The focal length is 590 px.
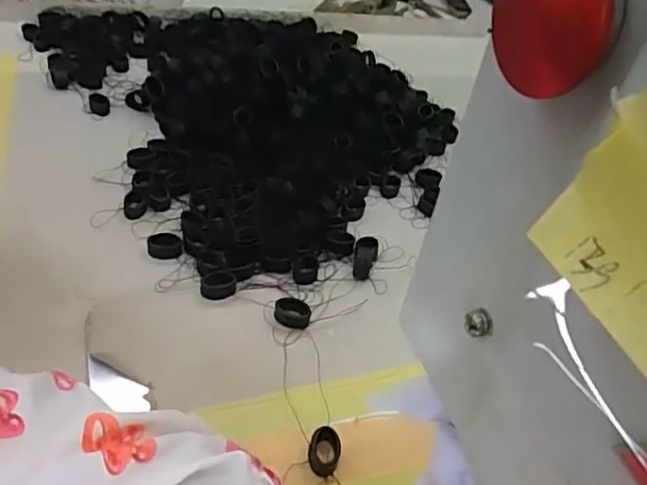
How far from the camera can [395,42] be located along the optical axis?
707mm

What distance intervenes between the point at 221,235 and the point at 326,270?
0.071 meters

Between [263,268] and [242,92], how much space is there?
17.6 cm

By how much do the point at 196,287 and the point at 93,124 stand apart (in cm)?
20.6

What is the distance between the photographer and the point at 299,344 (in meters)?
0.331

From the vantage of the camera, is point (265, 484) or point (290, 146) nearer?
point (265, 484)

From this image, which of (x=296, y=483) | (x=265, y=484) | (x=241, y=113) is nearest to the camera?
(x=265, y=484)

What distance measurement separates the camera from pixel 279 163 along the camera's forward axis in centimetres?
43.5

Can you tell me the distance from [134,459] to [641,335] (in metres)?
0.181

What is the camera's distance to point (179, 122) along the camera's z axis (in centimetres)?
45.1

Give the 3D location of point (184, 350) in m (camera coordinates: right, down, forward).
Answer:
(-0.074, 0.057, 0.315)

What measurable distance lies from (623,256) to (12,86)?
0.514 meters

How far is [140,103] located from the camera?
1.601 ft

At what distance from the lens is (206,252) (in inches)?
14.55

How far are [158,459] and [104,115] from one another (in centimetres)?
34.1

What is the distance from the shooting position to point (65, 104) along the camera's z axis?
0.486m

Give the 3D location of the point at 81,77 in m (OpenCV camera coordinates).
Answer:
(-0.208, -0.142, 0.515)

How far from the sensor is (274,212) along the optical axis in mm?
400

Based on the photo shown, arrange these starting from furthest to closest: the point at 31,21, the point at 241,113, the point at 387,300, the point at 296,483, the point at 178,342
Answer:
the point at 31,21, the point at 241,113, the point at 387,300, the point at 178,342, the point at 296,483

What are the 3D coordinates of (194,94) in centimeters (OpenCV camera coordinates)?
(-10.2, -11.7, 47.1)

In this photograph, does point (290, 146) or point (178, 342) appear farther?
point (290, 146)

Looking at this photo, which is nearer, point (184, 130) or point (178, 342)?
point (178, 342)

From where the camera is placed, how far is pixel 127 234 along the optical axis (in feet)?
1.244
